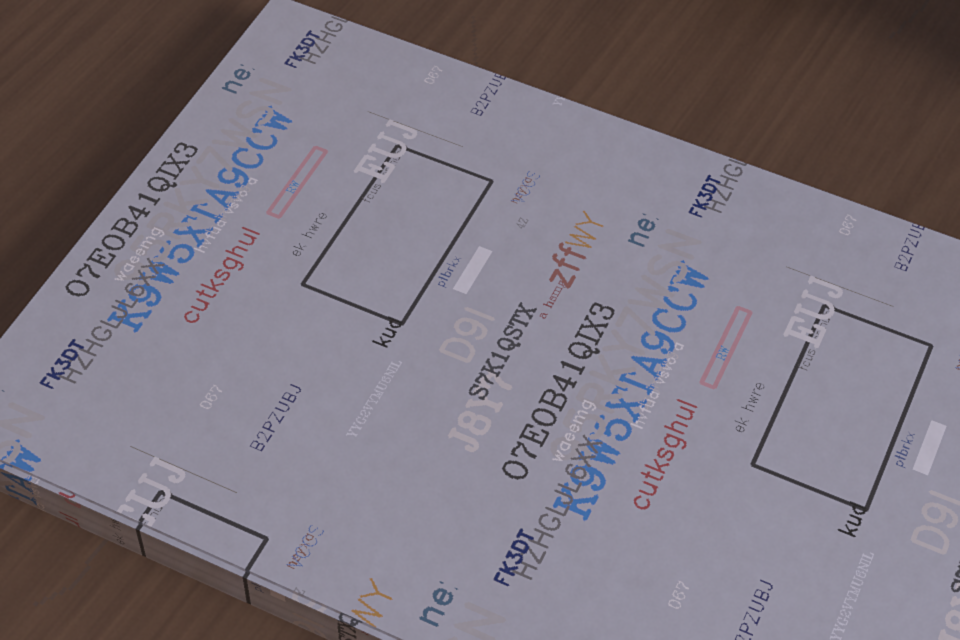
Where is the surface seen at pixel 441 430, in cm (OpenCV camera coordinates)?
(-0.7, 1.9, 30.7)

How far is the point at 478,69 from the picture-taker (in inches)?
14.14

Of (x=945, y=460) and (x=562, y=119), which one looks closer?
(x=945, y=460)

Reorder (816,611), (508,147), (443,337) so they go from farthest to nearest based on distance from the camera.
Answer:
1. (508,147)
2. (443,337)
3. (816,611)

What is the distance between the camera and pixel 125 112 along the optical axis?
36.3 cm

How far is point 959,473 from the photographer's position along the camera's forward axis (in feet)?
1.00

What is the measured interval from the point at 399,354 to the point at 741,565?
71 mm

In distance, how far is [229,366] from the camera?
31.4 cm

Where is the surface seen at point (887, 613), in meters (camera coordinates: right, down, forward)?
(0.066, 0.047, 0.288)

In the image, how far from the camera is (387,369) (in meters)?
0.31

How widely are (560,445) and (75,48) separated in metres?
0.14

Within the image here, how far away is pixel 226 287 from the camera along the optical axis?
1.064 feet

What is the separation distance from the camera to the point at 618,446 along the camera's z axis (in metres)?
0.31

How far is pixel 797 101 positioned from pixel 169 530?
0.16 m

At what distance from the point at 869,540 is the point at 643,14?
138 mm

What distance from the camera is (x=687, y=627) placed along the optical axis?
0.938 feet

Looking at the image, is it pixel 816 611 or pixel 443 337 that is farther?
pixel 443 337

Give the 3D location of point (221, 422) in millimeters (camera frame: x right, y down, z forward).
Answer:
(-44, 18, 307)

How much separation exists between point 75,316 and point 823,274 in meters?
0.14

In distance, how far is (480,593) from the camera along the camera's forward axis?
28.8 centimetres

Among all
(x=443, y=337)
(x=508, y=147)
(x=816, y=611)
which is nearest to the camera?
(x=816, y=611)

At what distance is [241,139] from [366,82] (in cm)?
2.9
